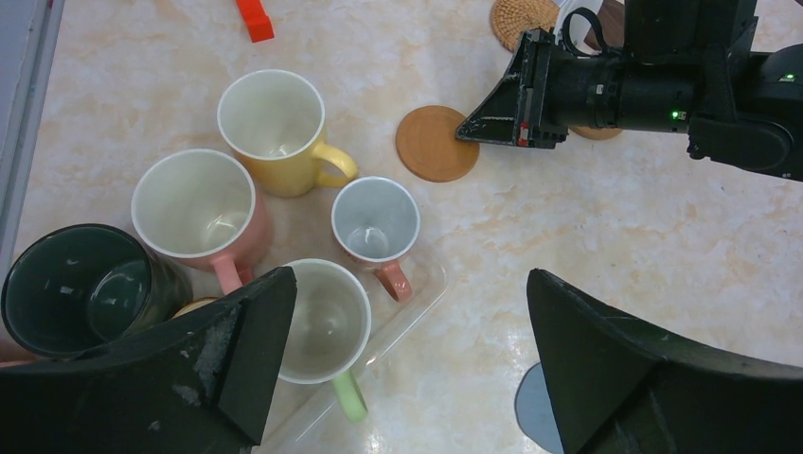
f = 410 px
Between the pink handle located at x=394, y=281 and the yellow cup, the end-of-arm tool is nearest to the pink handle.
